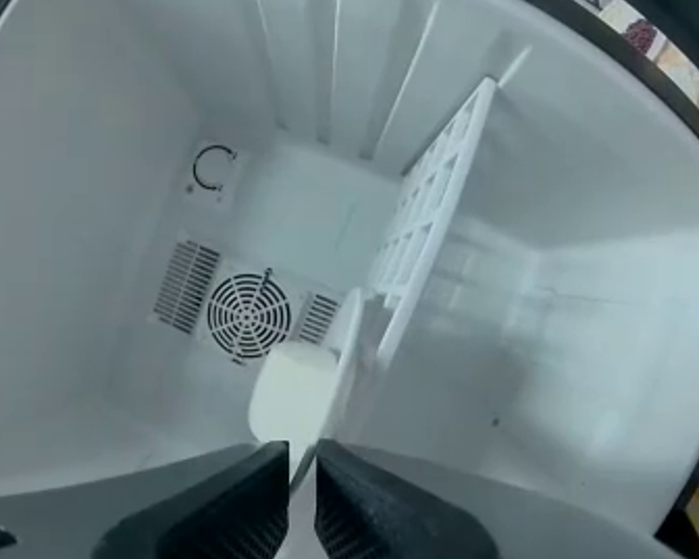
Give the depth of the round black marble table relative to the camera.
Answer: Not in frame
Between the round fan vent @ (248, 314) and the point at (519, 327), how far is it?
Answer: 26.2 cm
